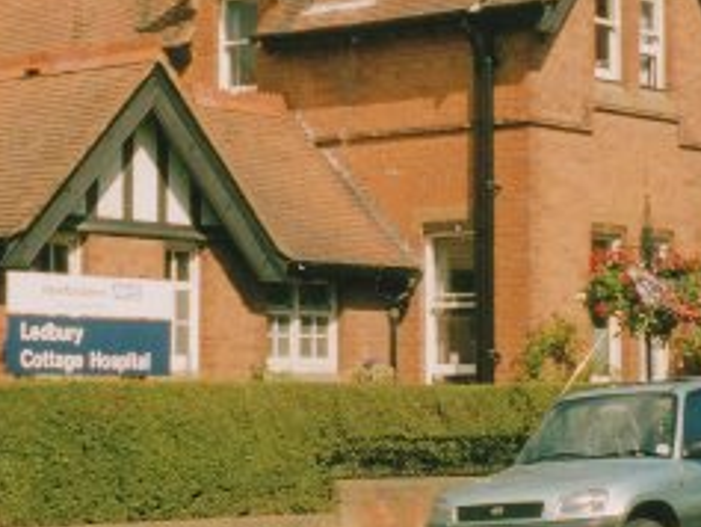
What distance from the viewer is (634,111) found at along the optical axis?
29.0 metres

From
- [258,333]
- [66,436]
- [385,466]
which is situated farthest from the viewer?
[258,333]

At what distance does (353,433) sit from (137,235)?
4263 millimetres

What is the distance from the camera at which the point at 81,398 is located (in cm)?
1883

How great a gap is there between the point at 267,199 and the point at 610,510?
11.5 metres

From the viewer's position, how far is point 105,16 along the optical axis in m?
31.2

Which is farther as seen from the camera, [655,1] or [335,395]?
[655,1]

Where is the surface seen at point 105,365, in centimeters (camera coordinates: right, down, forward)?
(-238, 99, 2097)

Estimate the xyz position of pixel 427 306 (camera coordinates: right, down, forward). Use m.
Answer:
(1.01, 0.56, 28.38)

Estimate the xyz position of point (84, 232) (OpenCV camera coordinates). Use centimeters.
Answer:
(-297, -35, 2405)

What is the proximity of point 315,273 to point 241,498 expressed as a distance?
21.9 ft

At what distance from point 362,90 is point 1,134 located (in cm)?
635

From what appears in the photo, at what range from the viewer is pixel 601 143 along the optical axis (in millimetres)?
28555

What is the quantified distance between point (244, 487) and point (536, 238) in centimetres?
795

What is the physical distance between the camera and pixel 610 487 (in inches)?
633

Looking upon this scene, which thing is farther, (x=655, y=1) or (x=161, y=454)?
(x=655, y=1)

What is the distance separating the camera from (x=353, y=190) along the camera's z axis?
28.8 meters

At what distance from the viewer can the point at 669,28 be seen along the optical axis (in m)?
29.7

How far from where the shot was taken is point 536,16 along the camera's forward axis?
26852 mm

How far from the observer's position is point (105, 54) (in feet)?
81.0

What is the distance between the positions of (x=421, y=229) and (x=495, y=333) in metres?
1.93

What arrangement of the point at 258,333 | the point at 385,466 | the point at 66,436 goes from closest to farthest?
the point at 66,436
the point at 385,466
the point at 258,333

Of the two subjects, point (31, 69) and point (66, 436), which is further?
point (31, 69)
